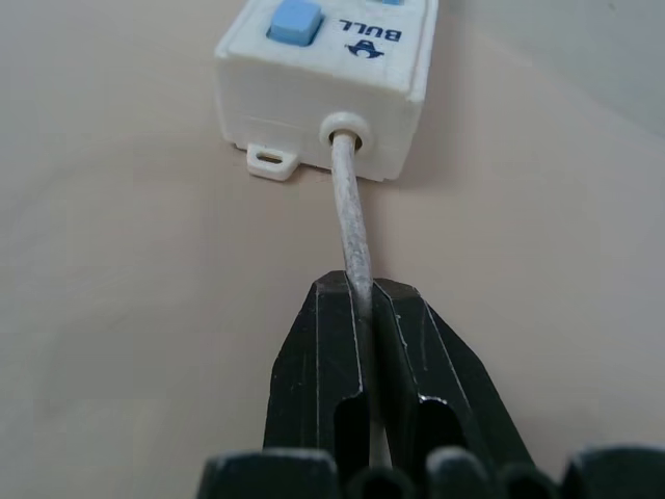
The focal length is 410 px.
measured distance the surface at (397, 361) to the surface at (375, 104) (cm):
7.7
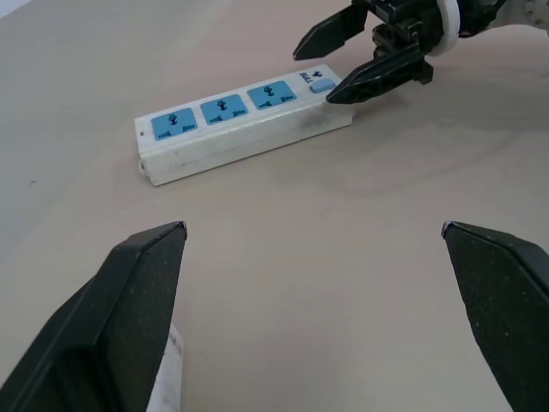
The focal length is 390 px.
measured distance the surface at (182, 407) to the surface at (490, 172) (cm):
24.7
